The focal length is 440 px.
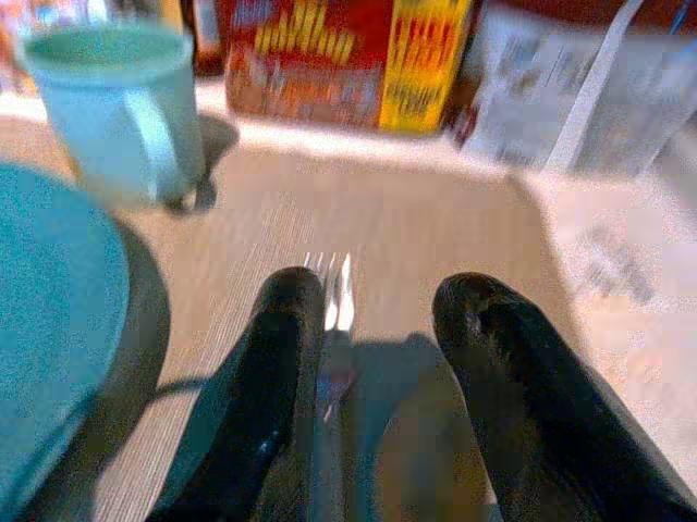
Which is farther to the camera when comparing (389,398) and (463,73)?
(463,73)

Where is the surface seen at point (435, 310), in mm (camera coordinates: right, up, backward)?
(20, -13, -104)

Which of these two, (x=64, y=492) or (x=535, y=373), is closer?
(x=535, y=373)

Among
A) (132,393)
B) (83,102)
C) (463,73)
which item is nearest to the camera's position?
(132,393)

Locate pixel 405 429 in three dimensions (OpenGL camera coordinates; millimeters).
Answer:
(22, -66, -166)

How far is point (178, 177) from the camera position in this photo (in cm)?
24.2

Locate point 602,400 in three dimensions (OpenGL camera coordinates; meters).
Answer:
(0.036, -0.020, -0.061)

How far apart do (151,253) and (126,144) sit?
0.185 ft

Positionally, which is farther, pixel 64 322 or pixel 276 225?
pixel 276 225

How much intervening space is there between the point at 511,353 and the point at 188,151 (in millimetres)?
230

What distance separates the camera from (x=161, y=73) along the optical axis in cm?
21.4

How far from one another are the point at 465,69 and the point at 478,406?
264 millimetres

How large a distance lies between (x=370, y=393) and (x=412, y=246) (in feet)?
0.312

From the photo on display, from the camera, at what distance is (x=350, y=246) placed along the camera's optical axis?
9.50 inches

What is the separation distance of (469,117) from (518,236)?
0.306 ft

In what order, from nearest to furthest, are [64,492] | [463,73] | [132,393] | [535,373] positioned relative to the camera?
[535,373]
[64,492]
[132,393]
[463,73]

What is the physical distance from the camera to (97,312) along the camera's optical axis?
0.158m

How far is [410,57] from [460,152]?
0.074m

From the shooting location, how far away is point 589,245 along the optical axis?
26.2cm

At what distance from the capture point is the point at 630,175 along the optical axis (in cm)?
30.5

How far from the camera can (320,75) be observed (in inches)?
12.04

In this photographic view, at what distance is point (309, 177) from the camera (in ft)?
0.949

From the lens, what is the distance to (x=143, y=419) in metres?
0.158
